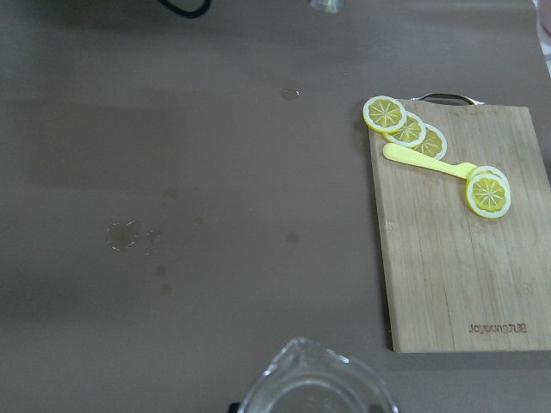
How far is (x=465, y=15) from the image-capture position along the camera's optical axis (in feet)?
2.124

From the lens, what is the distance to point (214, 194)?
48.5 cm

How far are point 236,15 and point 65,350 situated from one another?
1.621ft

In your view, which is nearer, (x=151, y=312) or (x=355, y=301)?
(x=151, y=312)

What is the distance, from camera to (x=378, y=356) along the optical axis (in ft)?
1.442

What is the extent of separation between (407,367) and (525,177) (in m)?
0.300

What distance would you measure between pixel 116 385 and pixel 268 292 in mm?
179

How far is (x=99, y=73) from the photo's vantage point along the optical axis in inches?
20.69

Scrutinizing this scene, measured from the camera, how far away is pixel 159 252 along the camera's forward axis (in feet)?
1.481

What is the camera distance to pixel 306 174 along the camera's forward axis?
50.9 cm

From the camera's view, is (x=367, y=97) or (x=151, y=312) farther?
(x=367, y=97)

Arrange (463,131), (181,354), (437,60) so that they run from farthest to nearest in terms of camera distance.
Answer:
(437,60)
(463,131)
(181,354)

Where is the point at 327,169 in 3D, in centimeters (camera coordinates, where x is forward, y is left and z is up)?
(51.5, -6.6, 4.6)

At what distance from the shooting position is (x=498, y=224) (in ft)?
1.637

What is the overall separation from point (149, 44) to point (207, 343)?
15.98 inches

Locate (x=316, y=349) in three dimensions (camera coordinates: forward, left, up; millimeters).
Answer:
(433, -43, -157)

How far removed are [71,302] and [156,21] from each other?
0.396 m

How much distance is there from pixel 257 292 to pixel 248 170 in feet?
0.497

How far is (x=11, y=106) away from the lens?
493 millimetres

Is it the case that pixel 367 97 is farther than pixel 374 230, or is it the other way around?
pixel 367 97

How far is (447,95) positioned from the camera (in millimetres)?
578

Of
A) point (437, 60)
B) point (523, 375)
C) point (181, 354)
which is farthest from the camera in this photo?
point (437, 60)

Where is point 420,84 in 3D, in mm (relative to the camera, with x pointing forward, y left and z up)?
(585, -211, 177)
